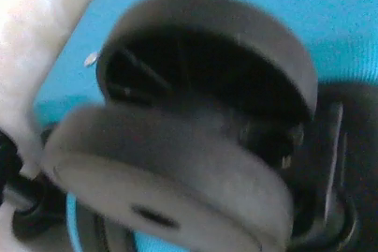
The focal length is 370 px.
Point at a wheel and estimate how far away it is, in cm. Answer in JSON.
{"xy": [176, 181], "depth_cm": 6.3}
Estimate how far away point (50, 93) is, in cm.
21.9
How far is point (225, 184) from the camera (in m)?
0.065
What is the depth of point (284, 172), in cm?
8.2
